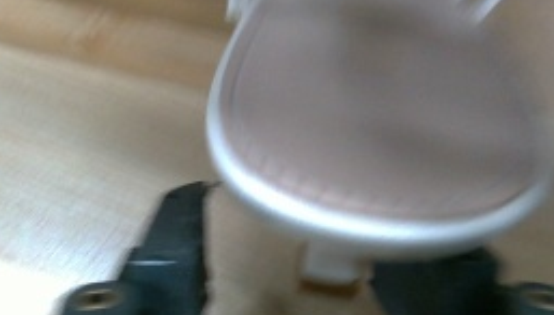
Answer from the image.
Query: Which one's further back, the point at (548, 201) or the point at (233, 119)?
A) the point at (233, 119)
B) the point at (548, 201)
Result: B)
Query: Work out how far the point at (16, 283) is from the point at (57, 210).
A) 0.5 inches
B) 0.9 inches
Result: B)
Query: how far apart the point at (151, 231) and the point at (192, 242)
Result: 0.3 inches
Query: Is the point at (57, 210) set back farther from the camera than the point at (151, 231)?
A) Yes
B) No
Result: A)
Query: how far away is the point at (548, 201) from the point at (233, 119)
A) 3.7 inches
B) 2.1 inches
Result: A)
